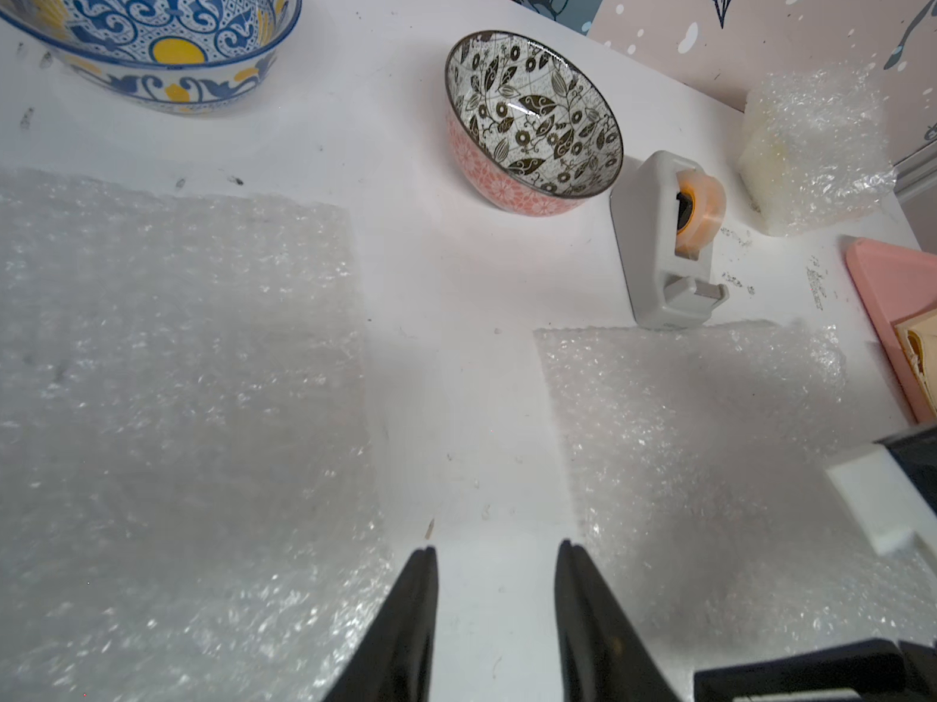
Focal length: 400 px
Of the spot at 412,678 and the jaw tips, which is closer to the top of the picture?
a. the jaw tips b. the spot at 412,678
a

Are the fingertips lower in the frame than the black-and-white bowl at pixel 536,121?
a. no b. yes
b

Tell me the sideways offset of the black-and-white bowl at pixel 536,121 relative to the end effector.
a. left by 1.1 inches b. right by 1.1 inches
b

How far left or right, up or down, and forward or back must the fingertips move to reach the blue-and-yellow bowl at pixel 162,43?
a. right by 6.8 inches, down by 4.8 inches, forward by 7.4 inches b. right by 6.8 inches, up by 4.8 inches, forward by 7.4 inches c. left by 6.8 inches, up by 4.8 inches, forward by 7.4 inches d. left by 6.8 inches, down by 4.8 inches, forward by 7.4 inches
c

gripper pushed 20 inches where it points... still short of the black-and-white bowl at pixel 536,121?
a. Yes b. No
b

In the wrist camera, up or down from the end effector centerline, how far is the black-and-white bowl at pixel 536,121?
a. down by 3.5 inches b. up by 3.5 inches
b

